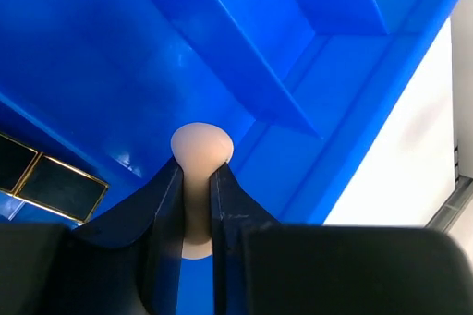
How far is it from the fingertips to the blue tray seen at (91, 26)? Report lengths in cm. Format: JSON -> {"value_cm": 8.8}
